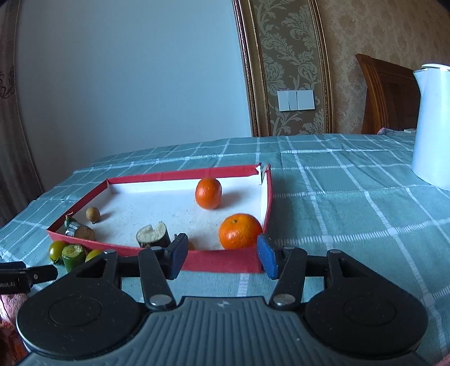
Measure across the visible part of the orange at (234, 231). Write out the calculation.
Real size ~ 4.2 cm
Edge pixels: (218, 235), (261, 226)
Size in pixels = sqrt((261 - 218)**2 + (235 - 226)**2) = 44 px
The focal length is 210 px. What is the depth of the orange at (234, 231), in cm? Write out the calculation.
Depth = focal length * real size / size in pixels = 210 * 4.2 / 44 = 20.0 cm
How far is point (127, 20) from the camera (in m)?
0.651
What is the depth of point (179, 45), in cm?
72.2
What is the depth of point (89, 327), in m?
0.038
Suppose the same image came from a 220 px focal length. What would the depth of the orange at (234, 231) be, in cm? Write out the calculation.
Depth = focal length * real size / size in pixels = 220 * 4.2 / 44 = 21.0 cm
